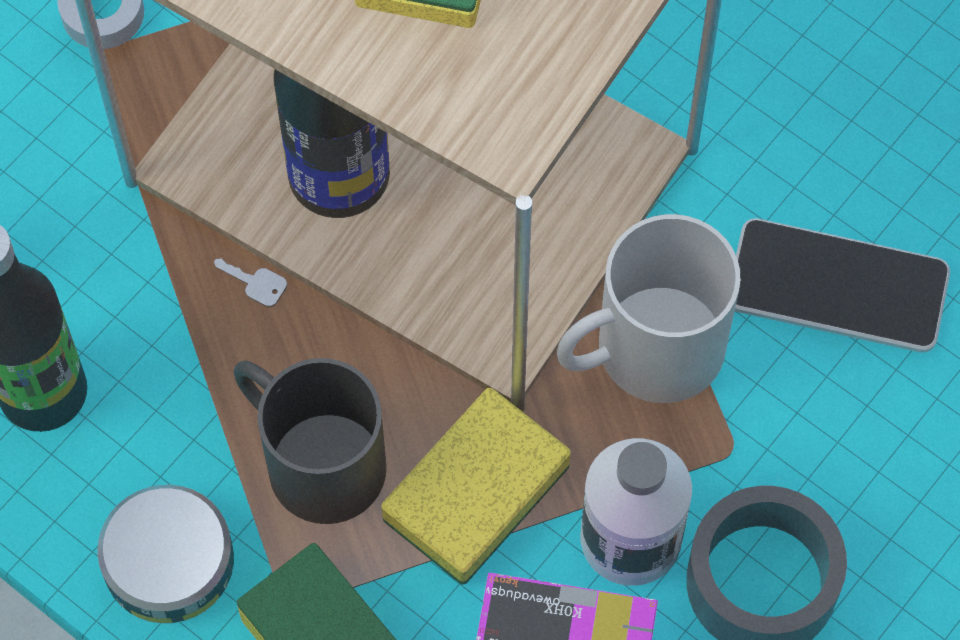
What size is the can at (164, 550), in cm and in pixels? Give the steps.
Actual size ≈ 8.9 cm
Endpoints: (144, 488), (187, 619)
Size in the image = √((187 − 144)² + (619 − 488)²) = 138 px
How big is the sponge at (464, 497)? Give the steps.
Actual size ≈ 11.2 cm
Endpoints: (419, 549), (532, 421)
Size in the image = √((532 − 419)² + (549 − 421)²) = 171 px
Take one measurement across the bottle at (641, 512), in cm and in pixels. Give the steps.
Actual size ≈ 6.5 cm
Endpoints: (583, 503), (686, 520)
Size in the image = √((686 − 583)² + (520 − 503)²) = 104 px
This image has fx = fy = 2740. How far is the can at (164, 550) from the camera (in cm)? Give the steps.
Distance from the camera = focal length × actual size / size in the image = 2740 × 8.9 / 138 = 176.7 cm
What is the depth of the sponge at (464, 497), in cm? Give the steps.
Distance from the camera = focal length × actual size / size in the image = 2740 × 11.2 / 171 = 179.5 cm
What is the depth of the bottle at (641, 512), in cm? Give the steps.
Distance from the camera = focal length × actual size / size in the image = 2740 × 6.5 / 104 = 171.2 cm
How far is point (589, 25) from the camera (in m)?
1.572
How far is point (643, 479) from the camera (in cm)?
165.3
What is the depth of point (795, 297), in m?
1.842
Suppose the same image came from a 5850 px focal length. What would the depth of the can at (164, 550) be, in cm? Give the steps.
Distance from the camera = focal length × actual size / size in the image = 5850 × 8.9 / 138 = 377.3 cm
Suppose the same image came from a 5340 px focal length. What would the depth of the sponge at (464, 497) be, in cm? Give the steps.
Distance from the camera = focal length × actual size / size in the image = 5340 × 11.2 / 171 = 349.8 cm
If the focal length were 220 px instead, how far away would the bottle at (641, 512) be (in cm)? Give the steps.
Distance from the camera = focal length × actual size / size in the image = 220 × 6.5 / 104 = 13.8 cm
